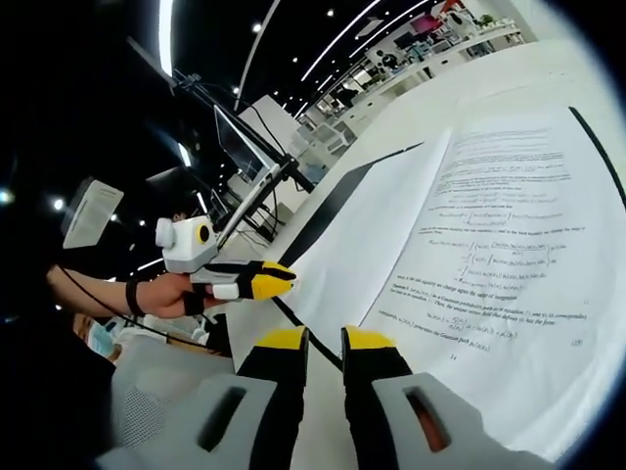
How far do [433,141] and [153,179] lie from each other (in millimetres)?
1721

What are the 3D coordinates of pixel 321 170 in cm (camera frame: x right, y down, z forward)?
(0.2, -138.7, 402.1)

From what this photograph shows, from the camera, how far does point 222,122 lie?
457 mm

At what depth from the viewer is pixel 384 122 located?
58.7 cm

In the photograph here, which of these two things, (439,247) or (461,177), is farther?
(461,177)

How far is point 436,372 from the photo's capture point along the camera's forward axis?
76mm

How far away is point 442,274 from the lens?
11.5 centimetres

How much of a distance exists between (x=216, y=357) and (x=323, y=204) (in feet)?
1.200

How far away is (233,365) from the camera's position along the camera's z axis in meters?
0.260

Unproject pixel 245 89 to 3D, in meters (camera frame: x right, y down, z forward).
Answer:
(-1.662, -3.311, 3.458)

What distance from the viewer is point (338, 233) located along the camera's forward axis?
0.923 feet

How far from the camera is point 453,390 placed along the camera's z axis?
0.062m

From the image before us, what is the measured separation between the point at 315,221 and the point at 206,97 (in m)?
0.611

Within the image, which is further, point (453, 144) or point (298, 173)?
point (298, 173)

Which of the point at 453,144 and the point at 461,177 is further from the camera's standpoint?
the point at 453,144

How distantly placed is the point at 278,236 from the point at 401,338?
482mm

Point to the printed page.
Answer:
(499,224)

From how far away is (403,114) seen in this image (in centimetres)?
50.1
